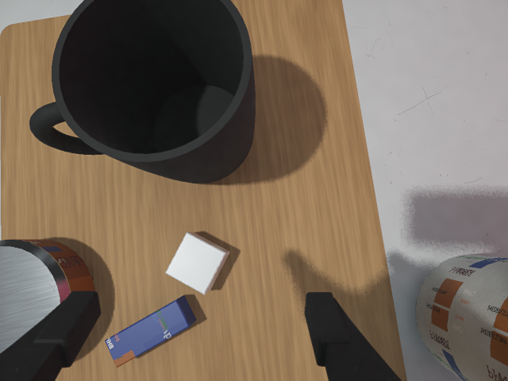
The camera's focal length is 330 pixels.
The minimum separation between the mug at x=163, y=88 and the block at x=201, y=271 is 3 cm.
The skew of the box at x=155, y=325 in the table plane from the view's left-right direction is 29°.
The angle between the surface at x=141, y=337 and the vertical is 90°.
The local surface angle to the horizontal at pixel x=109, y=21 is 89°.
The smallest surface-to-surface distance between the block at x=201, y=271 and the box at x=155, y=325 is 1 cm.
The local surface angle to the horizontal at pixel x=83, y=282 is 90°.
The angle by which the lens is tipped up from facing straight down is 9°.
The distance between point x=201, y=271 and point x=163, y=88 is 13 cm.
